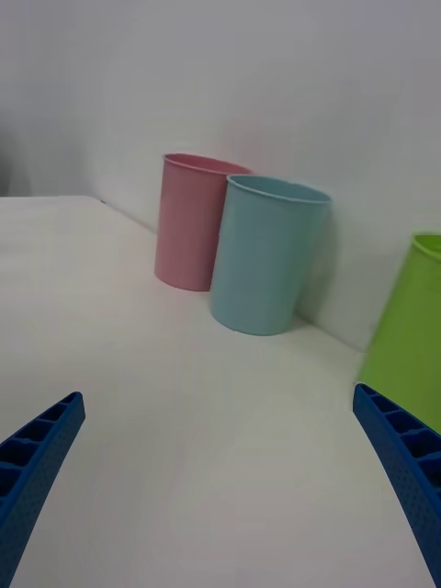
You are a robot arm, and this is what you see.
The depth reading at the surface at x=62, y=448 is 5 inches.
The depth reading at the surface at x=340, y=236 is 23 inches.
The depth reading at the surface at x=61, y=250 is 29 inches.
